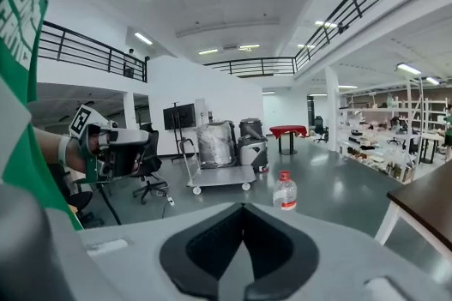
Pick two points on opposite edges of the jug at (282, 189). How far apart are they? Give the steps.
Real size ≈ 22.0 cm
Edge pixels: (274, 189), (296, 191)
Apparent size = √((296 - 274)² + (191 - 189)²) = 22 px
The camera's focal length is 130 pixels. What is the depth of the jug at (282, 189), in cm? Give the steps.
Depth = focal length · real size / apparent size = 130 · 22.0 / 22 = 130.0 cm
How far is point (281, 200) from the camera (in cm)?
121.9
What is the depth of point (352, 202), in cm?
124.9
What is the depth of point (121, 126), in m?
6.13
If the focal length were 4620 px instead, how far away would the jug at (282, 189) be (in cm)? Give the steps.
Depth = focal length · real size / apparent size = 4620 · 22.0 / 22 = 4620.0 cm
